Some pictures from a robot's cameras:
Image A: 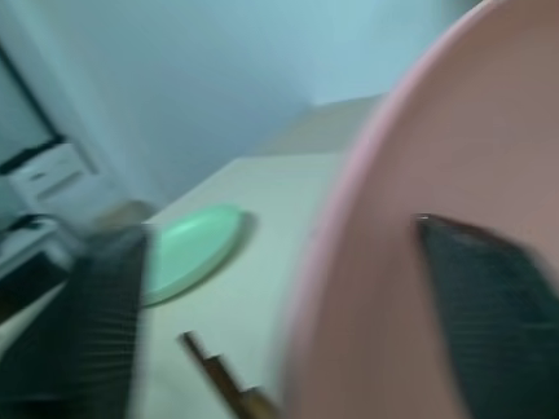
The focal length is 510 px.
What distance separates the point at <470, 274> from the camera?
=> Roughly 3.3 inches.
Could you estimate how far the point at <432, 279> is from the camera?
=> 3.4 inches from the camera.
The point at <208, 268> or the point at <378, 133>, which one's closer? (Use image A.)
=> The point at <378, 133> is nearer the lens.
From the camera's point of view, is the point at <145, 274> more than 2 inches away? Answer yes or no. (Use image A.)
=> Yes.
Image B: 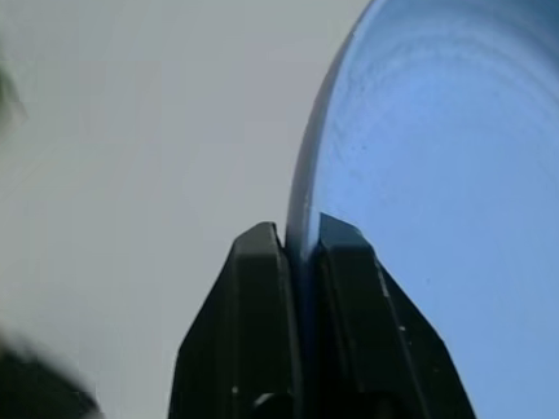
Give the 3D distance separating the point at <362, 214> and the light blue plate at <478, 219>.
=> 1.7 inches or so.
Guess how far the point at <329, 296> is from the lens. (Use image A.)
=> It's roughly 3.2 inches from the lens.
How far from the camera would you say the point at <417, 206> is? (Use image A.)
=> 3.8 inches or so.
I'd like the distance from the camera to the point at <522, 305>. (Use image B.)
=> Somewhere near 6.1 inches.
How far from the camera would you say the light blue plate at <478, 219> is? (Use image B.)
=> Estimated at 6.0 inches.
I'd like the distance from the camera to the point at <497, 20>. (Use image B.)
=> I'd say 6.4 inches.
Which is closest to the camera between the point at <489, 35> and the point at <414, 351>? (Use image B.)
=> That would be the point at <414, 351>.
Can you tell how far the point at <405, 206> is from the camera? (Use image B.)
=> 5.3 inches, roughly.
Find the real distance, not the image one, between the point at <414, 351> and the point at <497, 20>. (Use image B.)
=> Roughly 5.3 inches.
